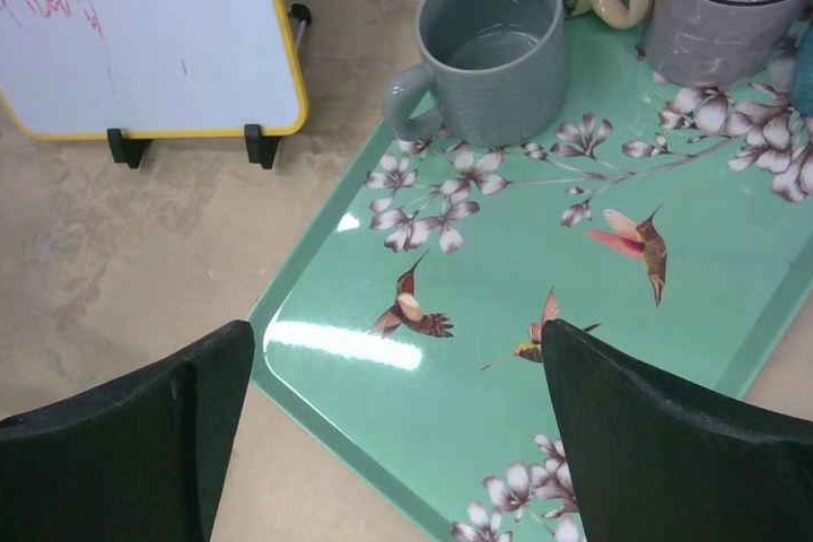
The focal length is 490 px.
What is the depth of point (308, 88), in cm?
43.9
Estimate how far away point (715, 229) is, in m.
0.32
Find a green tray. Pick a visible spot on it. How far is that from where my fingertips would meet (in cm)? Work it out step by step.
Where the fingertips would meet: at (396, 329), depth ≈ 15.0 cm
Green tray: at (437, 426), depth ≈ 34.2 cm
Ahead = object depth - fingertip depth = 34.2 - 15.0 = 19.2 cm
Right of the fingertips ≈ 2.6 cm
Down from the fingertips ≈ 8.7 cm
Straight-line distance = sqrt(ahead^2 + right^2 + down^2) = sqrt(19.2^2 + 2.6^2 + 8.7^2) = 21.2 cm
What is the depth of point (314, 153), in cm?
42.2
